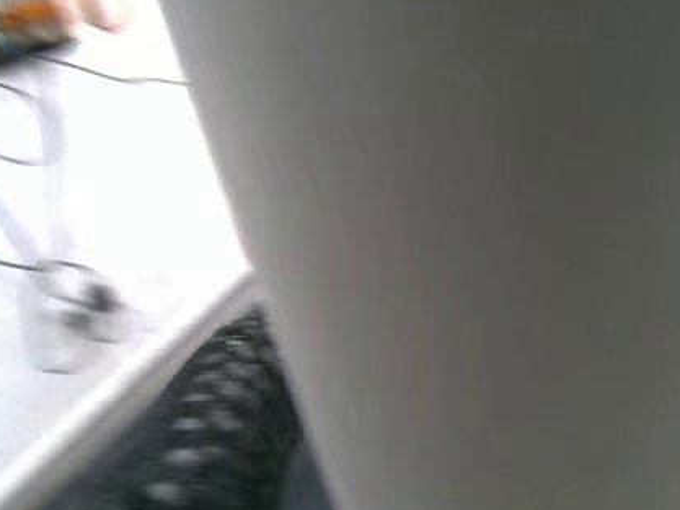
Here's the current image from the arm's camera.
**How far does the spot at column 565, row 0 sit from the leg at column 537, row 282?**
Approximately 1.7cm

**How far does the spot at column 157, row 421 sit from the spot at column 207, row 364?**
Approximately 0.8cm

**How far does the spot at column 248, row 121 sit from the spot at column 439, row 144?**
Approximately 1.1cm

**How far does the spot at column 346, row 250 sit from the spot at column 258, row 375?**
Approximately 3.0cm

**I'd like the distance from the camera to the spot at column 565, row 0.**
Approximately 3.1cm

